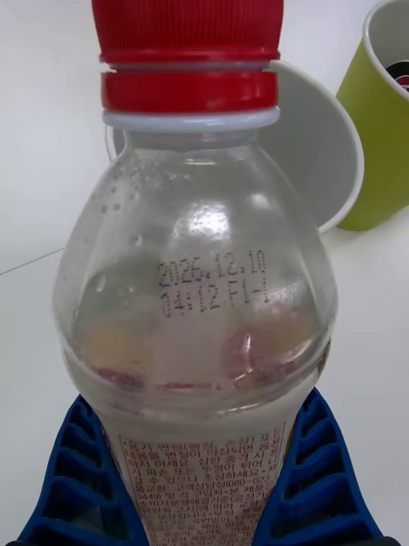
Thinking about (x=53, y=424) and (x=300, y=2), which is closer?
(x=53, y=424)

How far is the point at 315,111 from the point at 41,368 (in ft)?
1.312

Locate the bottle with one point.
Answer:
(196, 324)

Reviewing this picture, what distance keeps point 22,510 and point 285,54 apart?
2.694 feet

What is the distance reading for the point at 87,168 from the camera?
49.1 cm

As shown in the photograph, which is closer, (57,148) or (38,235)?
(38,235)

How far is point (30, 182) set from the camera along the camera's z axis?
1.546 feet

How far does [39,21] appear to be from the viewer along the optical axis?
0.591 metres

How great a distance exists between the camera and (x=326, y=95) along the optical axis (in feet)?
0.978

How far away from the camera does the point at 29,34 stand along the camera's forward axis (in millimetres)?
576

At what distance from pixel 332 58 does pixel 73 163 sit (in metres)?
0.556

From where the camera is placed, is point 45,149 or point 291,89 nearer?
point 291,89

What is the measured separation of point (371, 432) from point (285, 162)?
1.113 feet

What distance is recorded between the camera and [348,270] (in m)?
0.491

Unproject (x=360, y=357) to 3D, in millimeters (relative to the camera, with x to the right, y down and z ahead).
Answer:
(209, 109, 442)

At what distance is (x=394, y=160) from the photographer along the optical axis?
371 millimetres

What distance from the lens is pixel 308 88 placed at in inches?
11.99

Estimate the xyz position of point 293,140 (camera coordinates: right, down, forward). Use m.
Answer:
(0.094, -0.139, 0.345)
